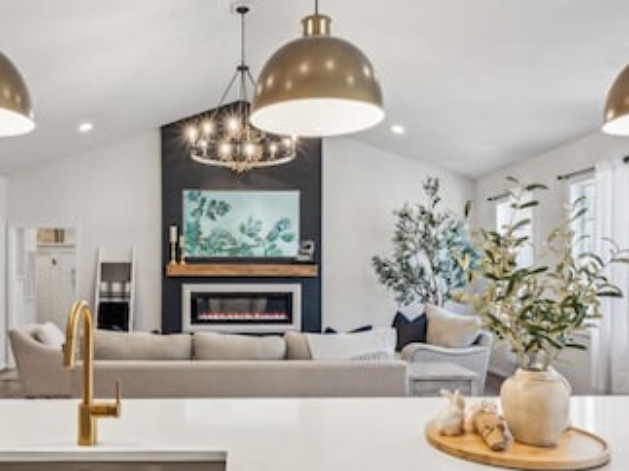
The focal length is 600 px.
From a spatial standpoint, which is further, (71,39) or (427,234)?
(427,234)

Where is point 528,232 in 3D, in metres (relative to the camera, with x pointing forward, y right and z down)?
(7.71, 2.57, -0.01)

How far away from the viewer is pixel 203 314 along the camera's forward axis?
7.73 meters

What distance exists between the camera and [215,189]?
7.92 m

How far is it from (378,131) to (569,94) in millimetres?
2835

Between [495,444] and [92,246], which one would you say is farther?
[92,246]

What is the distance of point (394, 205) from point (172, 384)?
5.49 m

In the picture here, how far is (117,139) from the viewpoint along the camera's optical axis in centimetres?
777

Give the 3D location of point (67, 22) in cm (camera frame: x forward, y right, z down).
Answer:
(416, -175, -150)

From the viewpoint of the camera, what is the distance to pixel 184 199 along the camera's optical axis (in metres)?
7.86

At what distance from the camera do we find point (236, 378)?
364 centimetres

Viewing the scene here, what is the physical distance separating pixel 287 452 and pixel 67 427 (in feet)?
2.05

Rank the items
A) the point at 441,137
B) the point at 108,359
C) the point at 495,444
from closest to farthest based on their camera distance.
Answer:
the point at 495,444 → the point at 108,359 → the point at 441,137

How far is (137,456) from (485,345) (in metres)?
4.64

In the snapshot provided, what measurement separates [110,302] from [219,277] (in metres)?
1.46

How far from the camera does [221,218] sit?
7891 millimetres

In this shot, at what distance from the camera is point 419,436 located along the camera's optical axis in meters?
1.50

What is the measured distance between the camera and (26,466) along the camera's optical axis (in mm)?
1289

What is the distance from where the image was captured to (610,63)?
464 cm

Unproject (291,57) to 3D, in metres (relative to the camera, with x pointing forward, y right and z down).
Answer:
(1.36, -0.06, -0.39)

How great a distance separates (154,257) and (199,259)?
2.03 feet

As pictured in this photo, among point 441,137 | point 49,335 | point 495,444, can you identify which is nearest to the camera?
point 495,444

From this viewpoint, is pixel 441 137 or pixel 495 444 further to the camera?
pixel 441 137
